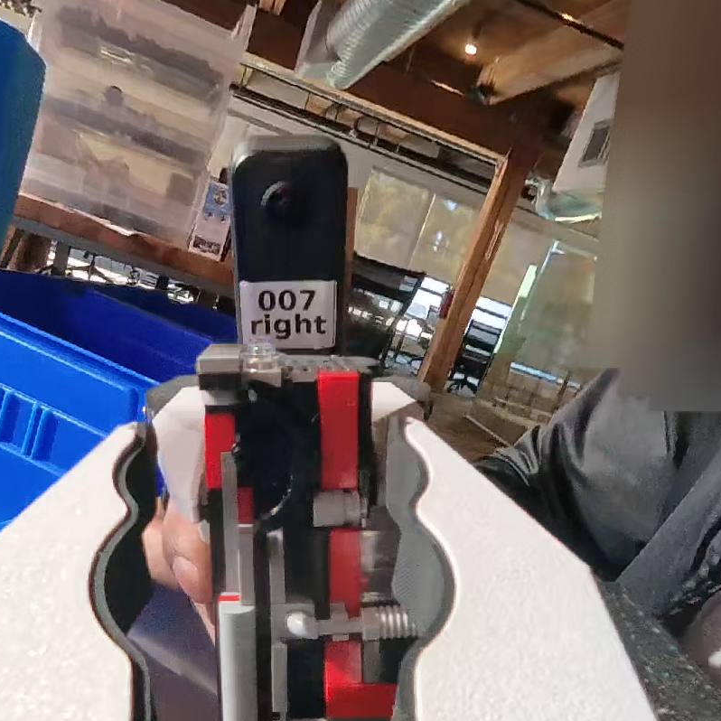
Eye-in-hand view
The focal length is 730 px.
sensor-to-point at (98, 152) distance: 1.66 metres
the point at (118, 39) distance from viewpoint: 1.67 metres
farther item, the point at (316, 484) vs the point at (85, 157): The point at (85, 157)
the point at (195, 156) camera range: 1.72 metres
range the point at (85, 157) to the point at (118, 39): 0.25 metres
